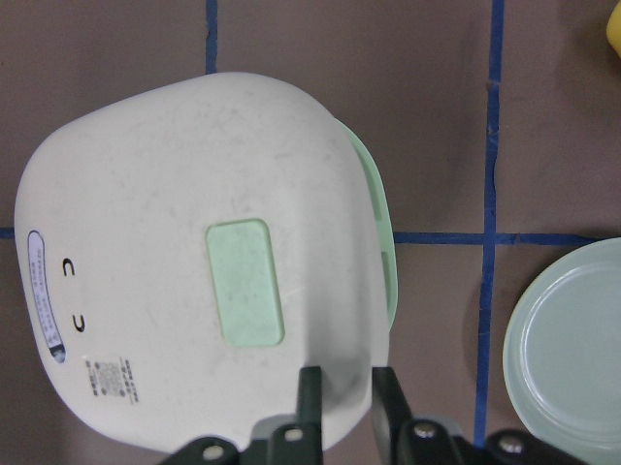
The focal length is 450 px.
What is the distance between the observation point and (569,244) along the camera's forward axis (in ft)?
1.289

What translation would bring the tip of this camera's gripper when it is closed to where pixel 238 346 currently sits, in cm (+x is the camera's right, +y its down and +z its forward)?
(-4.3, -1.1, 2.6)

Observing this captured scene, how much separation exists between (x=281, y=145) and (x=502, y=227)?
11.16 inches

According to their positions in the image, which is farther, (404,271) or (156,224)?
(404,271)

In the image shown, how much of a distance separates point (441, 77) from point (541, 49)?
0.088m

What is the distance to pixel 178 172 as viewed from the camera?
19.0 cm

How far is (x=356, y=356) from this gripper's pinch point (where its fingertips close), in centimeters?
1.7

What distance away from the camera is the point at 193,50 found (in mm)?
396

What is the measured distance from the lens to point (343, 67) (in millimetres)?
391

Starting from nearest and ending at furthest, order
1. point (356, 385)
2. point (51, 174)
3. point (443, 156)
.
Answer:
point (356, 385), point (51, 174), point (443, 156)

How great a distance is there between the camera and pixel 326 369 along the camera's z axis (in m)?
0.172

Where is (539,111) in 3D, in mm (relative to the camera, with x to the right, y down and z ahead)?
(192, -102, 385)

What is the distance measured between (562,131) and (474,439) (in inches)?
11.28

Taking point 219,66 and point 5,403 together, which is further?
point 5,403

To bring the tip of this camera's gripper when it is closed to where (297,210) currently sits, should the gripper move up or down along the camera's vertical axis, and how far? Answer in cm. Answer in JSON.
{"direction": "up", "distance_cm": 6.7}

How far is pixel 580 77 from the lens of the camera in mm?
382

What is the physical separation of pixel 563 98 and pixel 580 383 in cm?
25.0

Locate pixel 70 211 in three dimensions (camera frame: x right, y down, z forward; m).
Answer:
(-0.118, -0.009, 0.214)

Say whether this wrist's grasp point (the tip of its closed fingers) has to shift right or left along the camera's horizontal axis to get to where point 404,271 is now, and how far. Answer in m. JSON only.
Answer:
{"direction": "right", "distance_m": 0.068}

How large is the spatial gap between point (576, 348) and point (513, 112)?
0.213 metres

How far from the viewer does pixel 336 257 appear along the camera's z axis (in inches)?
6.76

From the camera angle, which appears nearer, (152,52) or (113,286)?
(113,286)

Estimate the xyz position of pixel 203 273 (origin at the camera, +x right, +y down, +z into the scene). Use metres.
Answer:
(-0.048, 0.019, 0.189)

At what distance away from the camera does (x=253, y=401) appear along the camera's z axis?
0.608 feet

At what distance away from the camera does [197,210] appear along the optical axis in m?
0.188

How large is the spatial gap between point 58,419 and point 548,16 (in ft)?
1.879

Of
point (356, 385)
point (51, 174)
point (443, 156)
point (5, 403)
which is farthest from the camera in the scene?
point (5, 403)
